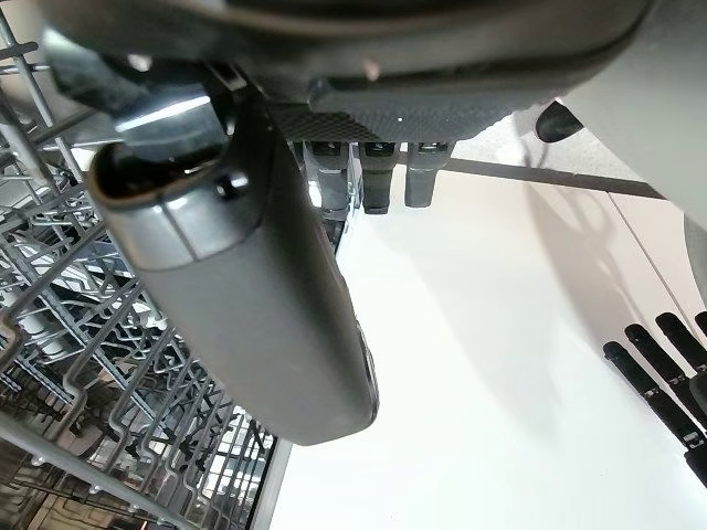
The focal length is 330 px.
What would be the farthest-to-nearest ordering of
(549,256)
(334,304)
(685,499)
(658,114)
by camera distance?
(549,256) > (685,499) > (658,114) > (334,304)

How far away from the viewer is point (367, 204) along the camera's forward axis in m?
0.172

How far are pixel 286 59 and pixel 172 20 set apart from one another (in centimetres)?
1.4

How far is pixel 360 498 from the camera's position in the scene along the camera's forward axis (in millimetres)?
280

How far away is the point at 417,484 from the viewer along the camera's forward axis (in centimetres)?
28.8

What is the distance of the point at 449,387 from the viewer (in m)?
0.362

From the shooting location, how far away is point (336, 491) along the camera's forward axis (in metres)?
0.284

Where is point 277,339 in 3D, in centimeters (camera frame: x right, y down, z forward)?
(-1.4, 1.2, 6.3)

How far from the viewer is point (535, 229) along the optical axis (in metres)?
0.597

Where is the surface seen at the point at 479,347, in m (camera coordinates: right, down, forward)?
(0.152, 0.084, 0.404)

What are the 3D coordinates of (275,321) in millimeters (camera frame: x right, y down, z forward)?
(-14, 8, 60)

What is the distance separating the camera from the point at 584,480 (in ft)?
0.953

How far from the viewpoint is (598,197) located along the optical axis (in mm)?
689

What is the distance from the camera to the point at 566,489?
0.285 m

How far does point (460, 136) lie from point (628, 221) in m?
0.709

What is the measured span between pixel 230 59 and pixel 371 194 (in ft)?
0.400

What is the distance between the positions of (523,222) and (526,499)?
469 millimetres

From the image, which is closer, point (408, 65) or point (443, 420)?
point (408, 65)

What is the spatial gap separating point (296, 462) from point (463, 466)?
148mm

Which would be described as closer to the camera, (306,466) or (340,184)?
(340,184)

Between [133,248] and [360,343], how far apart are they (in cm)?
5.3

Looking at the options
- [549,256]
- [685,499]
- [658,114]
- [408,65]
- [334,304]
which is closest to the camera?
[408,65]

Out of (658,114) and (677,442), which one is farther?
(677,442)
